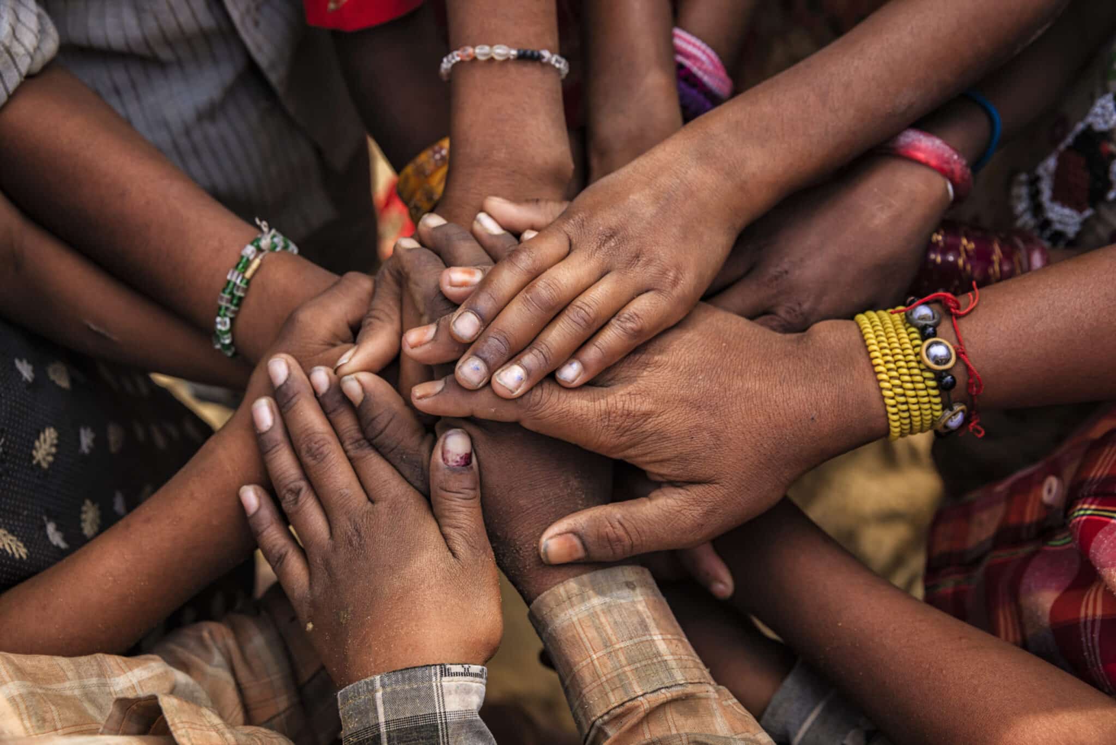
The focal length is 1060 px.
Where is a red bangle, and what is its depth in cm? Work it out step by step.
Position in the image: (933, 158)
Opposite edges: (896, 135), (972, 184)
Apparent span = √((972 - 896)² + (184 - 135)²) = 90 px
Real span ≈ 3.8 cm
Distance from the camera = focal length × real span / apparent span = 1060 × 3.8 / 90 = 44.8 cm
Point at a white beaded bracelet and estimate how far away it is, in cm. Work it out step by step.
Position in the image: (501, 56)
Opposite edges: (442, 57), (565, 58)
Apparent span = √((565 - 442)² + (58 - 57)²) = 123 px
Real span ≈ 5.2 cm
Distance from the camera = focal length × real span / apparent span = 1060 × 5.2 / 123 = 44.8 cm
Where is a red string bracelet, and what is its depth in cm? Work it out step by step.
Position in the image: (960, 347)
Opposite edges: (945, 293), (983, 436)
Apparent span = √((983 - 945)² + (436 - 293)²) = 148 px
Real span ≈ 5.6 cm
Distance from the camera = focal length × real span / apparent span = 1060 × 5.6 / 148 = 40.1 cm
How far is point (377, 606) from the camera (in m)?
0.369
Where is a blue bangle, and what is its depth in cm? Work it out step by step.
Position in the image: (991, 121)
Opposite edges: (979, 91), (987, 163)
Apparent span = √((987 - 979)² + (163 - 91)²) = 72 px
Real span ≈ 3.2 cm
Distance from the camera = focal length × real span / apparent span = 1060 × 3.2 / 72 = 47.1 cm
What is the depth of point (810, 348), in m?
0.405
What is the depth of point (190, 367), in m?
0.505
